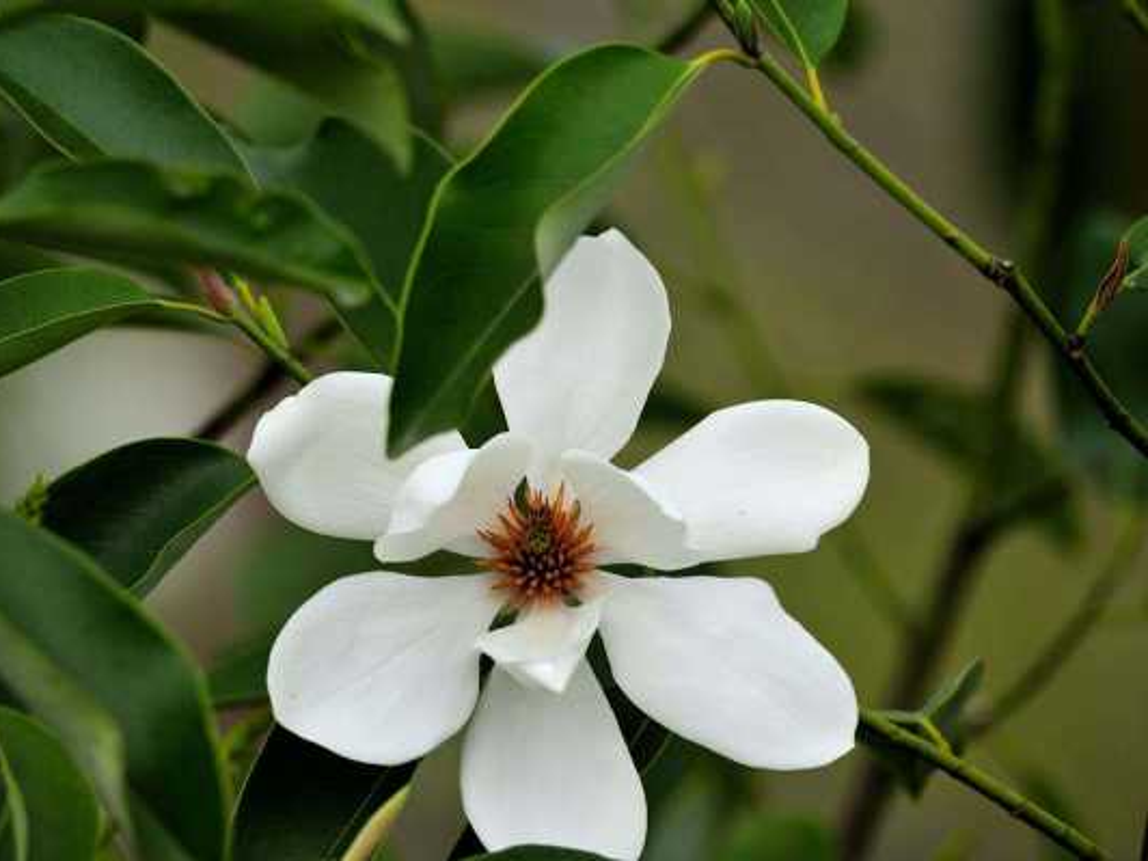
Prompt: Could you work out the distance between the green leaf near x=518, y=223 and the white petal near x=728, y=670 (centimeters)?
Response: 7.5 centimetres

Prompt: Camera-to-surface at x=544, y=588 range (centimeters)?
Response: 44.2 centimetres

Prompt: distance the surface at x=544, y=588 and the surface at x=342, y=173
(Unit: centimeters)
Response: 7.8 centimetres

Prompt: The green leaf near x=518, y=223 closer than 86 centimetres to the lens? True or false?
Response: True

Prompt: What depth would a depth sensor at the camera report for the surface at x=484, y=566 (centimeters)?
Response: 45.2 centimetres

